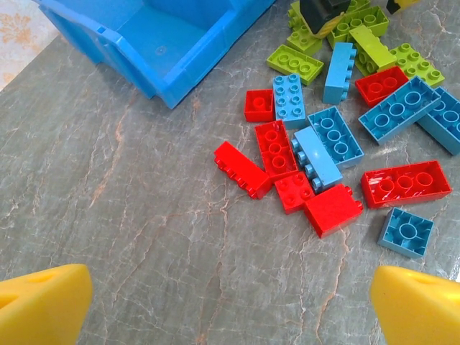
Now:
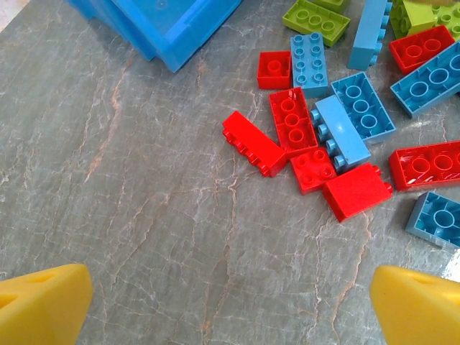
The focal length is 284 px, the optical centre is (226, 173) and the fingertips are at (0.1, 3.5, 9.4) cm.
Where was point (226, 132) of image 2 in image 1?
[218, 160]
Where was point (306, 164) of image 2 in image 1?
[288, 186]
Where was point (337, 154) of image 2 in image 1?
[314, 177]
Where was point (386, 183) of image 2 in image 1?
[357, 201]
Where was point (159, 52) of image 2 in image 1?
[159, 92]
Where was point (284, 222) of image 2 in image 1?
[271, 239]
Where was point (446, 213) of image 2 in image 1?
[410, 226]
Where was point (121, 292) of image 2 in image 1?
[122, 309]
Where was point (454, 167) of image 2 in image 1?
[414, 185]
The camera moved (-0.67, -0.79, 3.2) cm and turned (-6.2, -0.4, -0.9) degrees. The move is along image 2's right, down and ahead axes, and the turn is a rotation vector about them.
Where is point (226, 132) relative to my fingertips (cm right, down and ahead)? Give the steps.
Match in image 1: (218, 160)
Lens distortion: small
Without the rotation = (218, 160) rotated by (6.2, 0.4, 0.9) degrees = (220, 129)
Parallax in x = 220 - 226 = -6 px, too small to triangulate
Depth by eye: about 26.5 cm
Right of the camera = (x - centre x) * depth / focal length = (226 - 226) * 26.5 / 284 = 0.0 cm
Down from the camera = (y - centre y) * depth / focal length = (132 - 173) * 26.5 / 284 = -3.8 cm
Offset = (right, down, depth) - fingertips = (0.0, -3.8, 26.5) - (0.1, 3.5, 9.4) = (-0.1, -7.3, 17.1) cm
Between the fingers? no
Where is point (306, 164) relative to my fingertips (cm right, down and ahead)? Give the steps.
Match in image 1: (288, 186)
Lens distortion: small
Without the rotation = (288, 186) rotated by (6.2, 0.4, 0.9) degrees = (290, 156)
Parallax in x = 290 - 306 = -16 px
Pixels from centre = 290 - 226 = 64 px
Depth = (focal length * move right - pixels from centre * move ahead) / parallax = (284 * (-0.67) - 64 * 3.2) / (-16) = (-190.28 - 204.8) / (-16) = -395.08 / (-16) = 24.7 cm
Right of the camera = (x - centre x) * depth / focal length = (306 - 226) * 24.7 / 284 = 7.0 cm
Down from the camera = (y - centre y) * depth / focal length = (164 - 173) * 24.7 / 284 = -0.8 cm
Offset = (right, down, depth) - fingertips = (7.0, -0.8, 24.7) - (0.1, 3.5, 9.4) = (6.9, -4.3, 15.3) cm
Between the fingers? no
